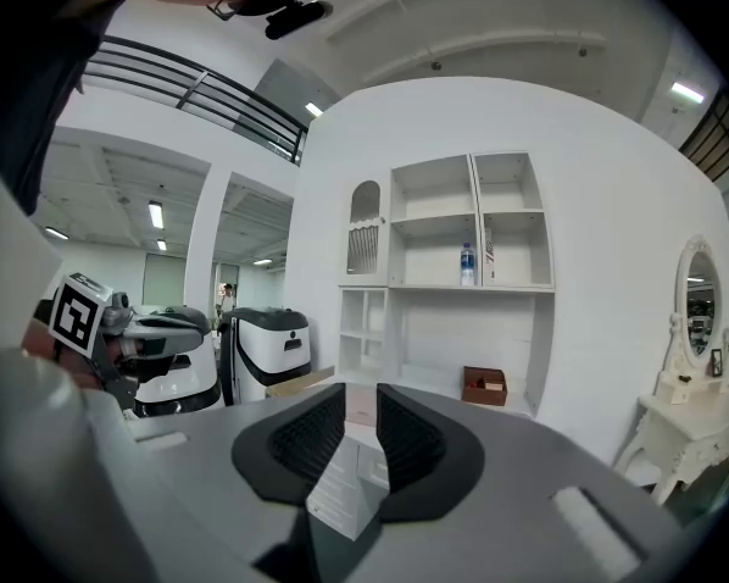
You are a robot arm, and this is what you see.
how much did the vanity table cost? can't tell from a photo
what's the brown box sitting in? the brown box is sitting in the lower open part of the white shelf unit.
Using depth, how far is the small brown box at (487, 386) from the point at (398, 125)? 1.90m
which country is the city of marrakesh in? marrakesh is in morocco.
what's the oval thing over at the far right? it's a mirror with an ornate white frame.
